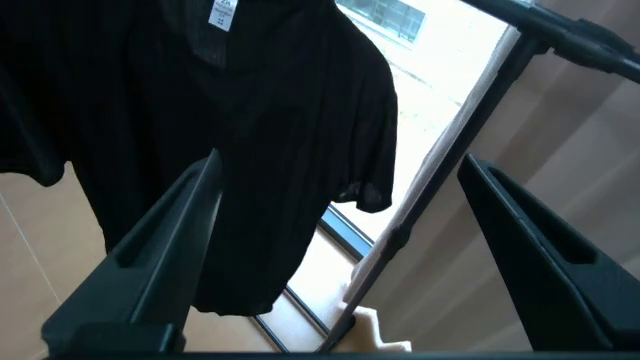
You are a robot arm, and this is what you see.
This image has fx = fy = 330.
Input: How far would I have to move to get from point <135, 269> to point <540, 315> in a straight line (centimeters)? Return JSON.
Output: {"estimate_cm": 11.9}
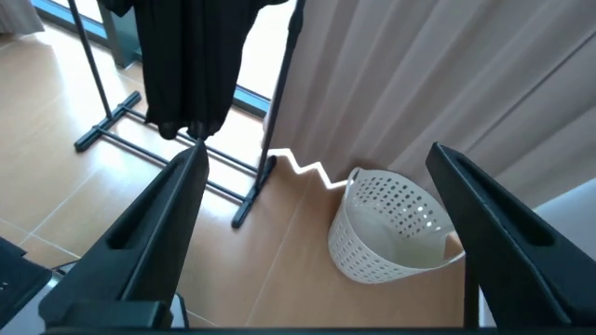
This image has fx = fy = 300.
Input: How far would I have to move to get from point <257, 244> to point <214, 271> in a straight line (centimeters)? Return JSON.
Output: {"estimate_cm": 18.8}
